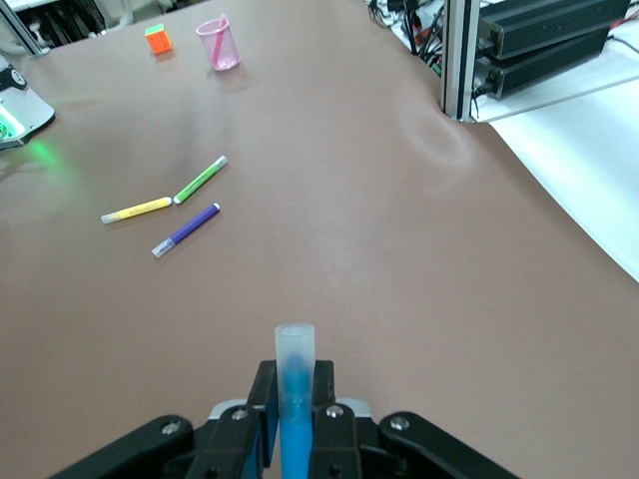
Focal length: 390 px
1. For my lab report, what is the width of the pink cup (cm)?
I'd estimate 7.6 centimeters.
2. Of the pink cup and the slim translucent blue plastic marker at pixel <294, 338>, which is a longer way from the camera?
The pink cup lies farther out.
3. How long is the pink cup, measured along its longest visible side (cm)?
12.9 centimeters, roughly.
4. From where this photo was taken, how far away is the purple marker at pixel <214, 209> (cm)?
Roughly 65.6 centimeters.
